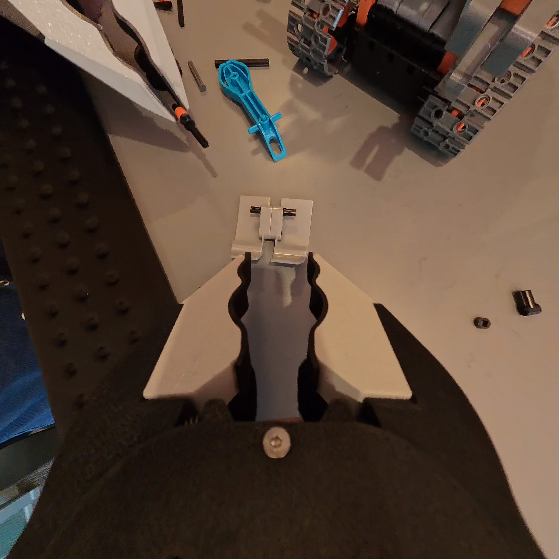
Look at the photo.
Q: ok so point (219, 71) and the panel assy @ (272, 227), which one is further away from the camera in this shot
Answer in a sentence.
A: The more distant is point (219, 71).
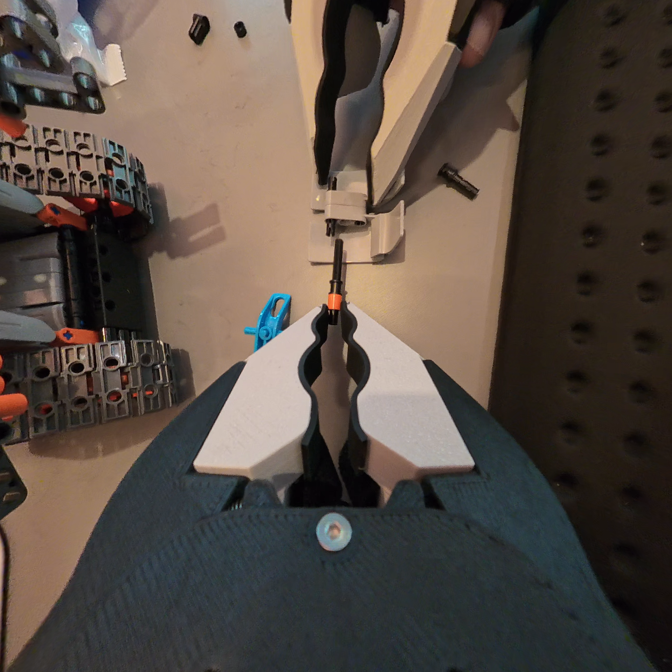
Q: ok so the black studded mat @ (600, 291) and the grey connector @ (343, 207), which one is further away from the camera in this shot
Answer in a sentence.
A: The more distant is the grey connector.
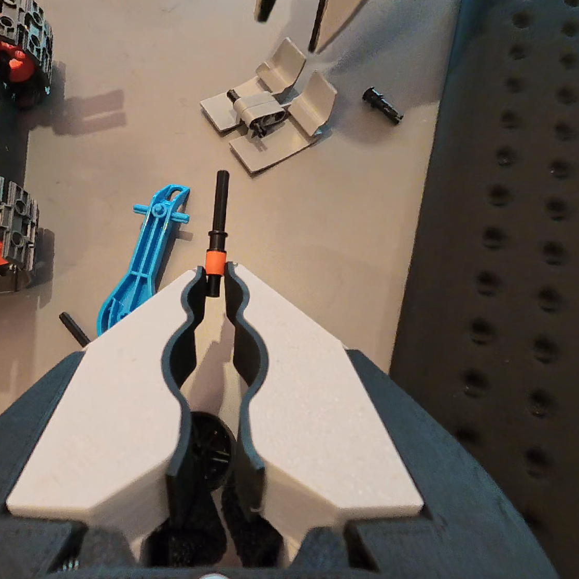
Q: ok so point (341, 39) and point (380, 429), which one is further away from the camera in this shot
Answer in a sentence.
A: The more distant is point (341, 39).
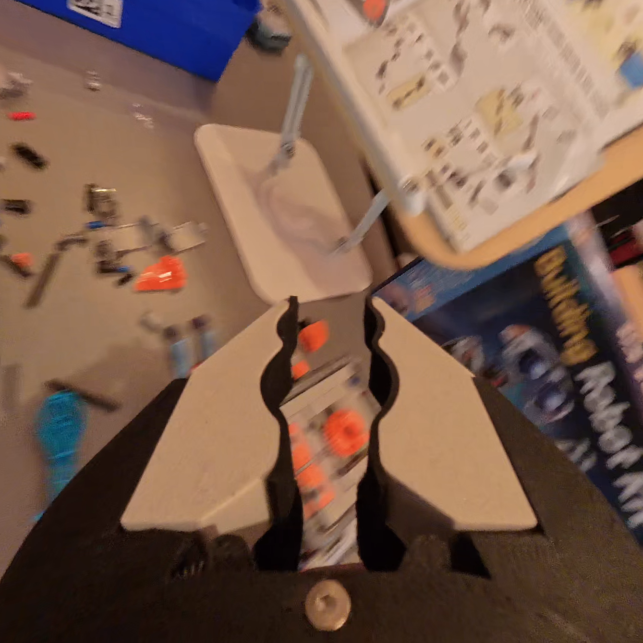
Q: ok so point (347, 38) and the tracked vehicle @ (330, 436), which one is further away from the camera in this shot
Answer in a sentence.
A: The more distant is point (347, 38).
